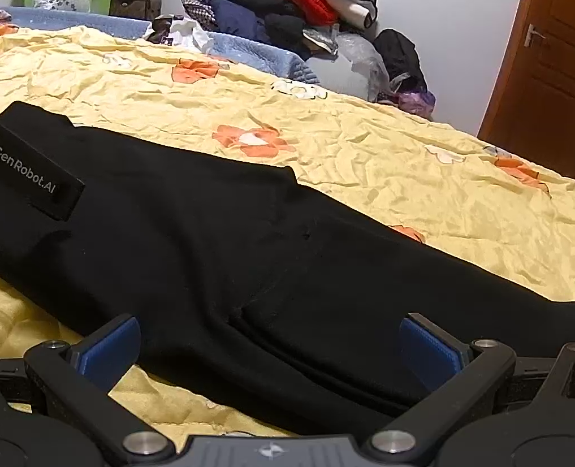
nearer the camera, the point at (333, 30) or the legs at (275, 259): legs at (275, 259)
Distance (the point at (433, 182), the legs at (275, 259)) (inches): 11
closest between the point at (489, 141) and the point at (433, 182): point at (433, 182)
closer to camera (the point at (514, 102) vs the point at (392, 271)): point at (392, 271)
the point at (351, 319)-the point at (247, 98) closer to camera: point at (351, 319)
